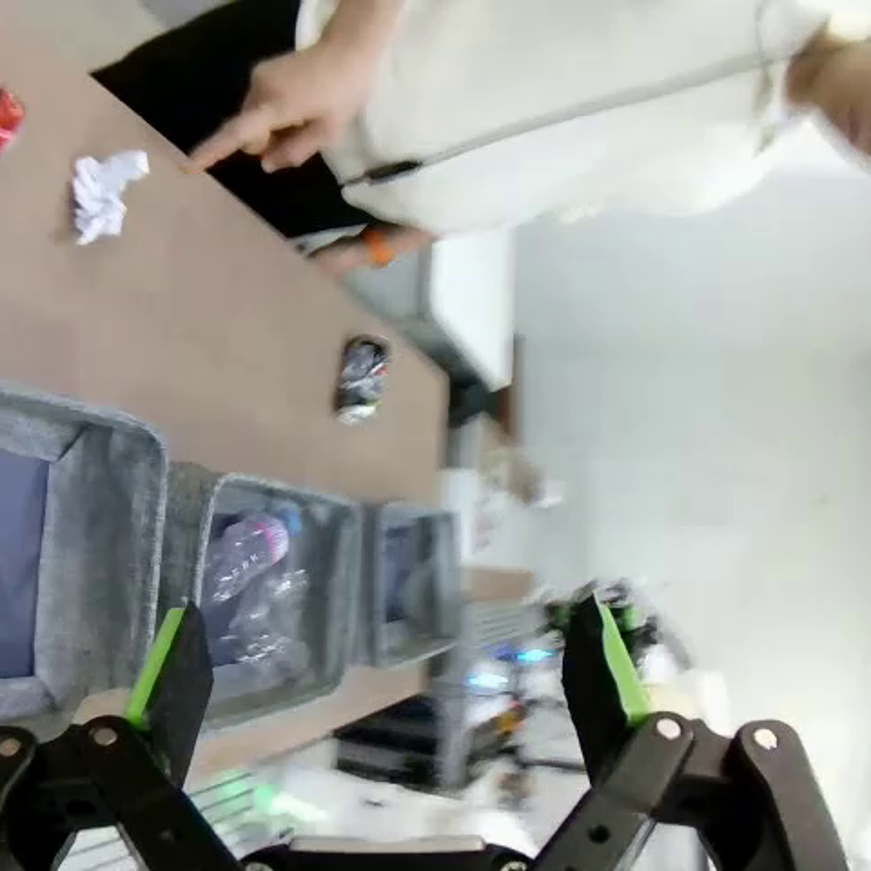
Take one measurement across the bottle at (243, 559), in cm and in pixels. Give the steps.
Real span ≈ 5.1 cm
Edge pixels: (223, 533), (257, 576)
Apparent span = √((257 − 223)² + (576 − 533)²) = 55 px
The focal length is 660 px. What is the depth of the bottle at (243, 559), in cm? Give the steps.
Depth = focal length × real span / apparent span = 660 × 5.1 / 55 = 61.2 cm
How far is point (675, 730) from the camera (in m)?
0.09
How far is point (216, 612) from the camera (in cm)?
59.5
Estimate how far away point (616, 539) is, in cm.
342.2
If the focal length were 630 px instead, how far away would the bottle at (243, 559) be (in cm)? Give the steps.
Depth = focal length × real span / apparent span = 630 × 5.1 / 55 = 58.4 cm
